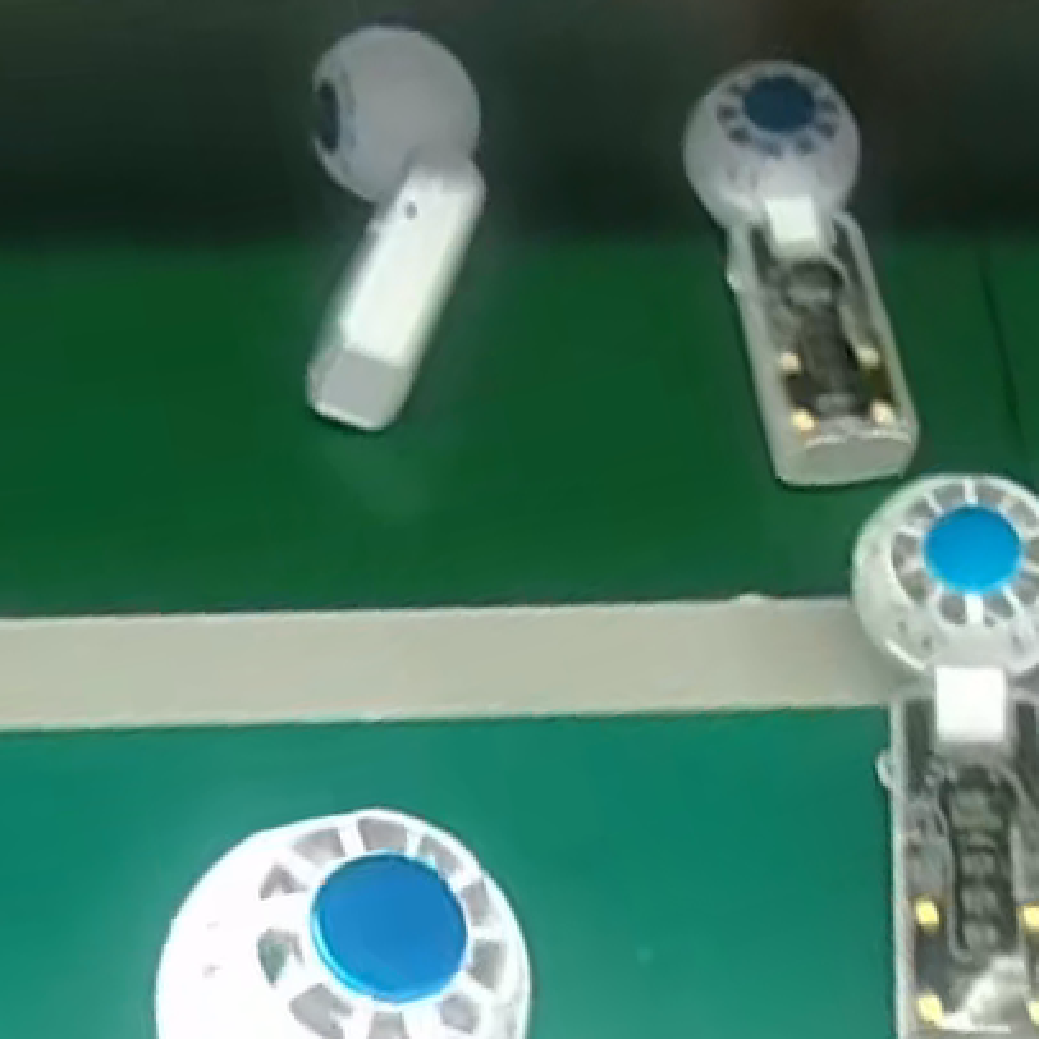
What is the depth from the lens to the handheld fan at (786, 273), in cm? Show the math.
Opposite edges: (755, 62), (842, 484)
Actual size parallel to the image plane ≈ 15.3 cm
Size in pixels = √((842 - 755)² + (484 - 62)²) = 431 px
Focal length ≈ 1670 px
Depth = focal length × actual size / size in pixels = 1670 × 15.3 / 431 = 59.3 cm
